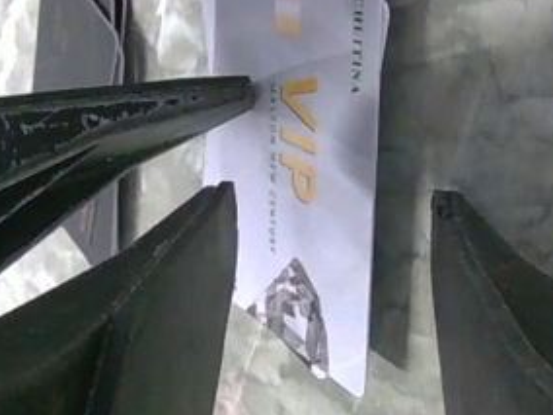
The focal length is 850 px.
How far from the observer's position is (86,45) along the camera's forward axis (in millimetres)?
255

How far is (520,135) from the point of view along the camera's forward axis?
13.4 cm

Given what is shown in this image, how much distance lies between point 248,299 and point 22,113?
0.082 m

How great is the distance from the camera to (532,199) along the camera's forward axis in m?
0.135

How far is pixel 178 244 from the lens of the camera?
4.49 inches

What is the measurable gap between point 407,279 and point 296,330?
0.033 metres

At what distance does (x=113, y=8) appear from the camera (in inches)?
9.46

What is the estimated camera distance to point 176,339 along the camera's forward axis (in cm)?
10.4

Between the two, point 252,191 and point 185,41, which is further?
point 185,41

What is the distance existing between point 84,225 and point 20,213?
4.55 inches

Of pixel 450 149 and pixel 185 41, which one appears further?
pixel 185 41

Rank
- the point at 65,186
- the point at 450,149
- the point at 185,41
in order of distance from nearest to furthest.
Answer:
the point at 450,149, the point at 65,186, the point at 185,41

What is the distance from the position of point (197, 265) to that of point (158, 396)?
0.024 meters

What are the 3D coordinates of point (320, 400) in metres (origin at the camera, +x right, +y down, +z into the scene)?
(0.011, 0.045, 0.205)

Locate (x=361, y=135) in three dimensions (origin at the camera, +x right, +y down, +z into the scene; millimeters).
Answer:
(16, -13, 156)

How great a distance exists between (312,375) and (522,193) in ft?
0.281

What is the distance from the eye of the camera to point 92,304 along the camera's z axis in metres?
0.095

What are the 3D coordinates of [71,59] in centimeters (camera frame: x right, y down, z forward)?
(-6.3, -4.6, 26.7)

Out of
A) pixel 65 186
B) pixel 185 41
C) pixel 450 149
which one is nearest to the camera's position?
pixel 450 149

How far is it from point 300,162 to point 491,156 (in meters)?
0.045

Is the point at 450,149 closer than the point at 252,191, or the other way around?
the point at 450,149

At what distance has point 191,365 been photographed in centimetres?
11.5

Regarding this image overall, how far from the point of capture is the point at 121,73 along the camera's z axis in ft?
0.791
